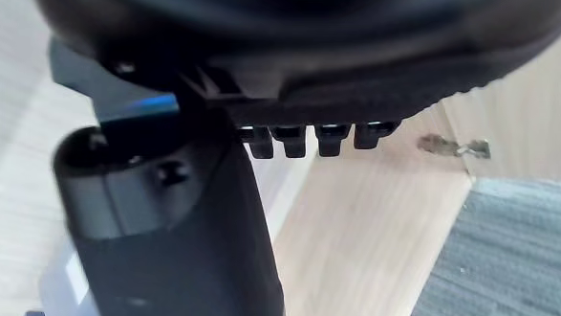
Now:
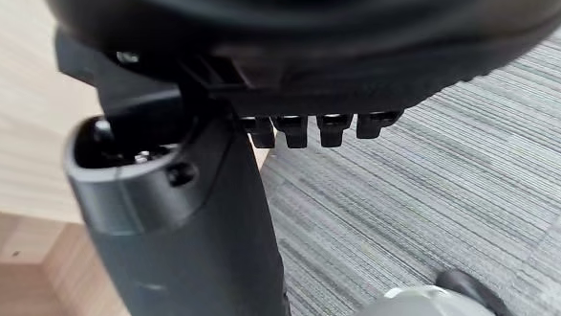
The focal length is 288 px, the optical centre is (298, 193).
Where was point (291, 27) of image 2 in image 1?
on the gripper
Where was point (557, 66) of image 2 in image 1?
out of view
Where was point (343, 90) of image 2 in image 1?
on the gripper
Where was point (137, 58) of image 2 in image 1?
on the gripper
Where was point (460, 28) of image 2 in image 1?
on the gripper
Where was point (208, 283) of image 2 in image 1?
on the gripper
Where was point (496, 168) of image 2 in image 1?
out of view
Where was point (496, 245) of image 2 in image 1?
out of view
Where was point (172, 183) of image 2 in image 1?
on the gripper
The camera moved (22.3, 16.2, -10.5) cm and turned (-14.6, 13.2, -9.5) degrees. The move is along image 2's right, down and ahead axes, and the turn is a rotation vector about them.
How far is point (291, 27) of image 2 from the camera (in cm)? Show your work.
Match in image 1: it moves with the camera, so can't triangulate
Estimated depth ≈ 4.4 cm
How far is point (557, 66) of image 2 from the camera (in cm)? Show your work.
Match in image 1: out of view, so can't triangulate
Estimated depth ≈ 49.8 cm
